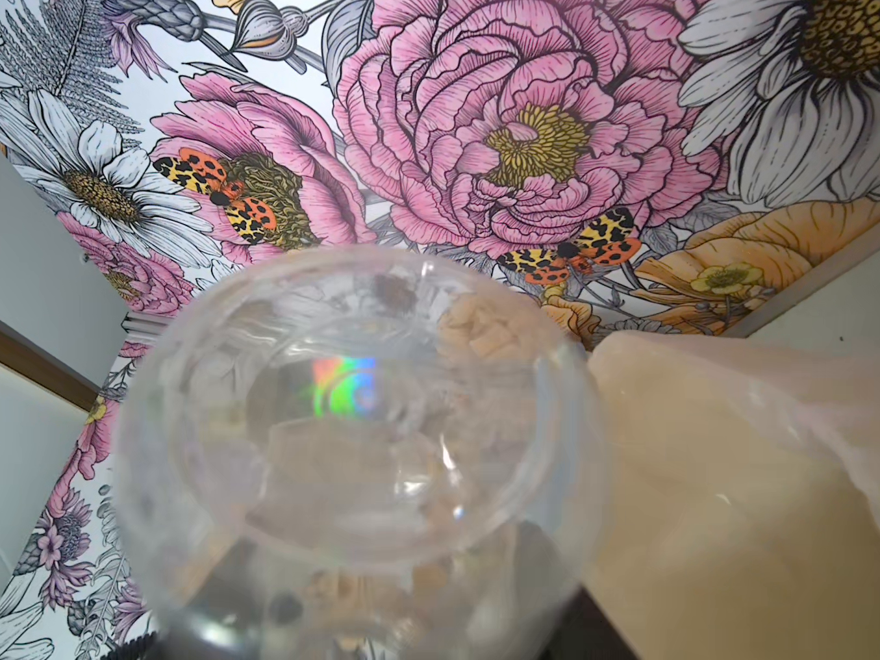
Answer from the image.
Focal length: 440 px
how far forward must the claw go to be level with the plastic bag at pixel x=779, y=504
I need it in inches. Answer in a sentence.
Depth-wise, along the approach, the plastic bag at pixel x=779, y=504 lies in front of the fingers by 4.9 in.

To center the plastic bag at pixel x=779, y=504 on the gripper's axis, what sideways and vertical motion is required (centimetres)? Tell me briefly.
Go 24.2 cm to the right and 14.3 cm down.

